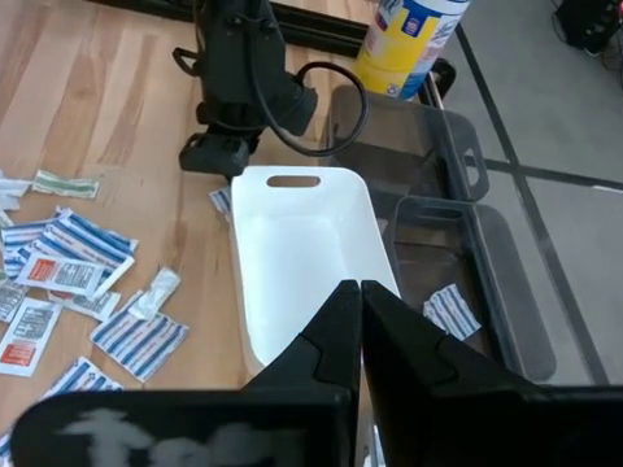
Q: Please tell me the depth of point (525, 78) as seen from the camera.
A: 2.553 metres
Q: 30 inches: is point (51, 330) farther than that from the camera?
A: no
